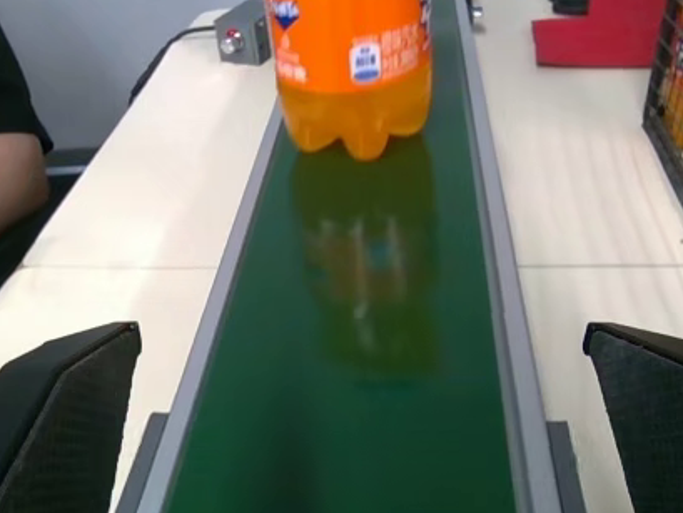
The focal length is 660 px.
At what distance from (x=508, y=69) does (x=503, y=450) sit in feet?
1.25

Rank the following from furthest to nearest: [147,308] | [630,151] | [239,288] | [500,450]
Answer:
[630,151] > [147,308] > [239,288] > [500,450]

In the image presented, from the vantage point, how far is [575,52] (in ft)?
1.57

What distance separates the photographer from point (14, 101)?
53.9 centimetres

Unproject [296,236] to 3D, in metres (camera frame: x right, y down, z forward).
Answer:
(-0.016, -0.007, 0.226)

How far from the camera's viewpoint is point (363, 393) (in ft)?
0.55

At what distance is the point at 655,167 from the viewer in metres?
0.37

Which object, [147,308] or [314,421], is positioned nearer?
[314,421]

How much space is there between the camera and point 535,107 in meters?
0.43

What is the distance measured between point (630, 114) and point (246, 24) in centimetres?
30.1

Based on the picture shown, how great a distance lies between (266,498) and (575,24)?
1.544 ft

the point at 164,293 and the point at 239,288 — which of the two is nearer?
the point at 239,288

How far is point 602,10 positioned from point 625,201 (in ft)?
0.79

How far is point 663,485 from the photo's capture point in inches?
3.25

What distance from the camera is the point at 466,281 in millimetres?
200

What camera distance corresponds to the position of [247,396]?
6.70 inches

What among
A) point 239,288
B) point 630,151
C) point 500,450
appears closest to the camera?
point 500,450

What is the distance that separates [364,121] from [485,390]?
12.6 centimetres

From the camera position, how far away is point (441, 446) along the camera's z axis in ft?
0.50

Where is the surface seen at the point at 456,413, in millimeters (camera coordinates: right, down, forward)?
(28, 38, 161)

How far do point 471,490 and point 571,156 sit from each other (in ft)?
0.93

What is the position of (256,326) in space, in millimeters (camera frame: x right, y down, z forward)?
(-25, 21, 192)
